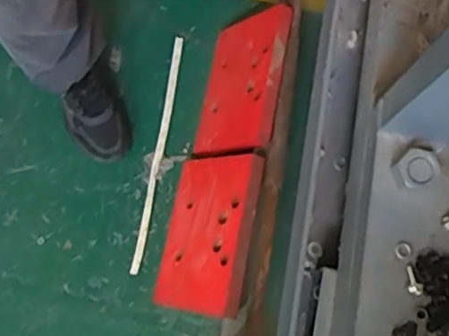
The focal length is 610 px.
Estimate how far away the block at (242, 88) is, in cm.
117.3
